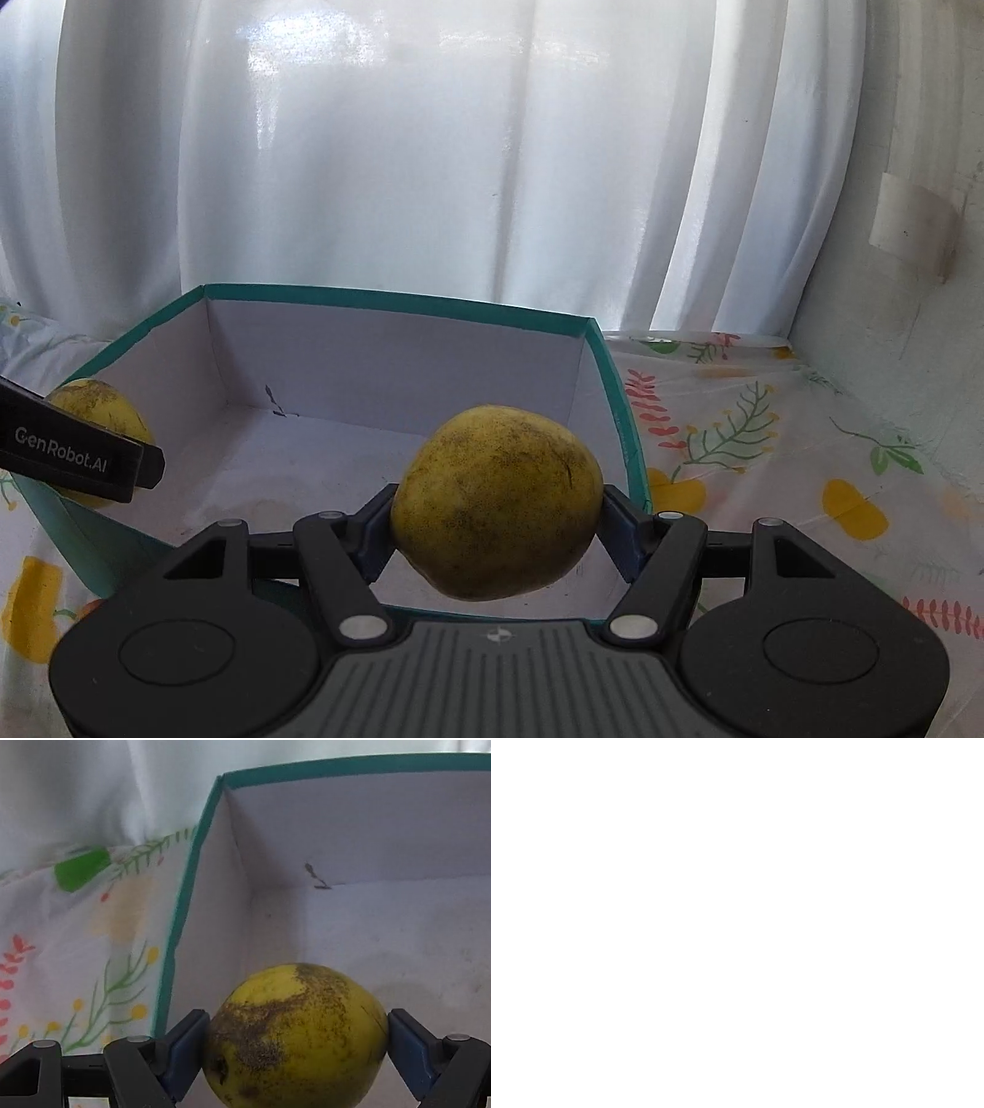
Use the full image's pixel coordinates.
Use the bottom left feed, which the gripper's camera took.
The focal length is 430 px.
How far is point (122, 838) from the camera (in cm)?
38.8
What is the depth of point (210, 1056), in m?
0.12
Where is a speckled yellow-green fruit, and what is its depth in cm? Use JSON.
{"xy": [295, 1049], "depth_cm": 11.2}
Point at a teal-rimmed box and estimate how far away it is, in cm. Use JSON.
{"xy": [410, 767], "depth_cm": 24.8}
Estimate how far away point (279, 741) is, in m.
0.36
